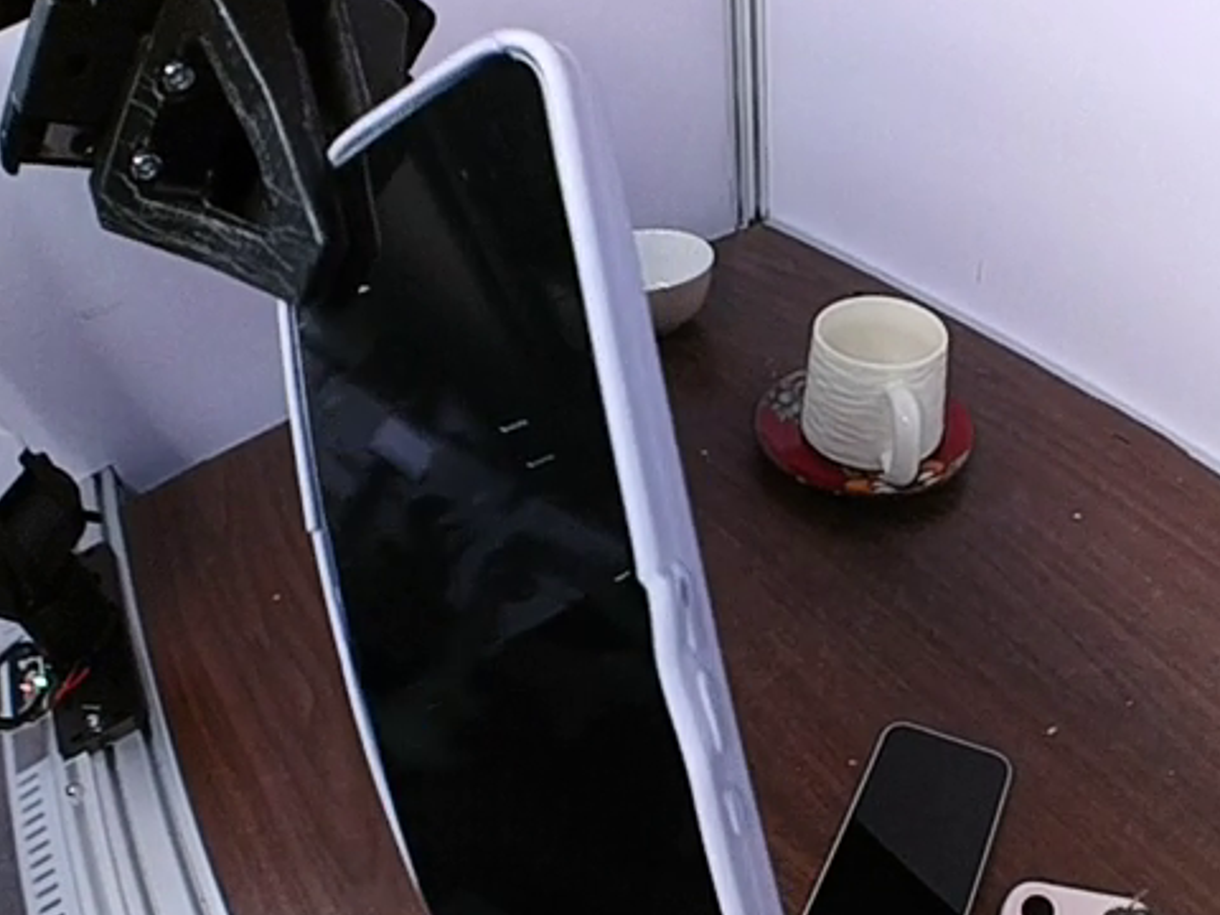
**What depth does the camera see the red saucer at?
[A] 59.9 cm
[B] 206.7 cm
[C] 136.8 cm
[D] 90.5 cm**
[A] 59.9 cm

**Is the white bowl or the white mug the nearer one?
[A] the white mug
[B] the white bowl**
[A] the white mug

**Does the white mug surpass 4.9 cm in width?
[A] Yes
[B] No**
[A] Yes

